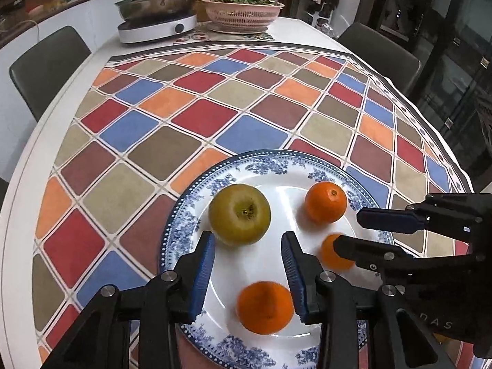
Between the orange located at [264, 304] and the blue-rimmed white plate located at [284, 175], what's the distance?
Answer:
about 13 centimeters
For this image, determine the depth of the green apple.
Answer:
about 15 centimeters
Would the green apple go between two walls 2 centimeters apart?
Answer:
no
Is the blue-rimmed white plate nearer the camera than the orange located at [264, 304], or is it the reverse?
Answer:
the orange
